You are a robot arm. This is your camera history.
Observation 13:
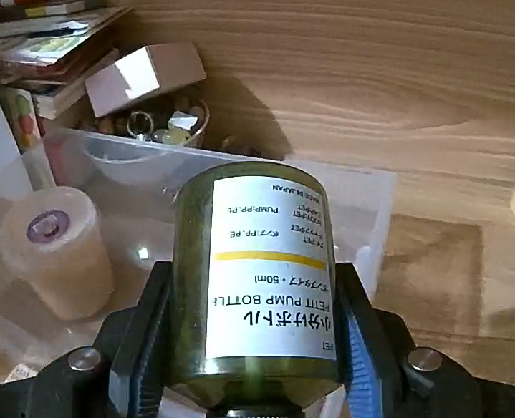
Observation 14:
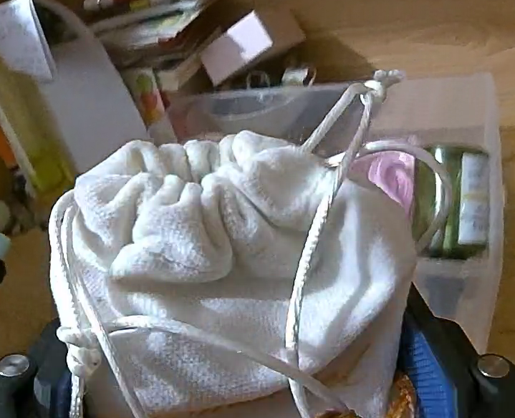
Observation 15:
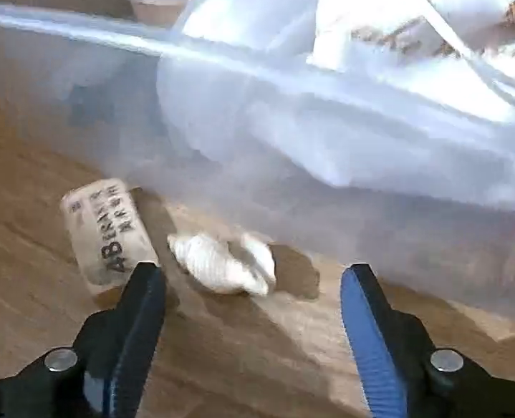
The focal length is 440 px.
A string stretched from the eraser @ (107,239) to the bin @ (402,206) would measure nine centimetres.
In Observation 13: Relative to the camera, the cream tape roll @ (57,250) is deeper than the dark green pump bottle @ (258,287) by fourteen centimetres.
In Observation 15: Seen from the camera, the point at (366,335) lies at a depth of nine centimetres.
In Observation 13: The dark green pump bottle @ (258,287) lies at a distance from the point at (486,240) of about twenty-seven centimetres.
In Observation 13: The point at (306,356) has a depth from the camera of eight centimetres.
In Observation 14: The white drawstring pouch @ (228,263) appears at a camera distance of nine centimetres.
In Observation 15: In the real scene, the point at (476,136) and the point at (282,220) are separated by seven centimetres, point to point.
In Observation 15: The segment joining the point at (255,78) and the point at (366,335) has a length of six centimetres.
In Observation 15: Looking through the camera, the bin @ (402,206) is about ten centimetres away.
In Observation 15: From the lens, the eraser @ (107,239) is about thirteen centimetres away.
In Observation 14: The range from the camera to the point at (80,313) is eight centimetres.
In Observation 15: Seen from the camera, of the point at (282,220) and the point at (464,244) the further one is the point at (282,220).
